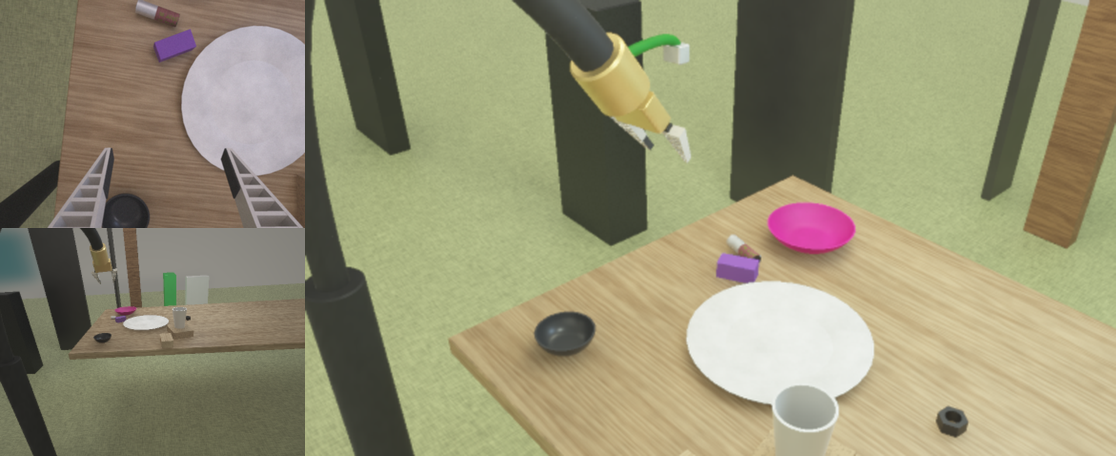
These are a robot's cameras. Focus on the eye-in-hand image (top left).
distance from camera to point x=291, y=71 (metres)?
About 0.358 metres.

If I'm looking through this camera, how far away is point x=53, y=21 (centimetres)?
The camera is 90.1 centimetres from point x=53, y=21.

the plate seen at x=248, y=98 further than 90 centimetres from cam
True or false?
false

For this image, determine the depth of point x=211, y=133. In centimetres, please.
Approximately 35.7 centimetres.

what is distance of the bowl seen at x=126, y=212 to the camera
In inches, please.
I'd estimate 14.4 inches.

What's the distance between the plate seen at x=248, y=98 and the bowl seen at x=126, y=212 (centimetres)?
It comes to 29.7 centimetres.

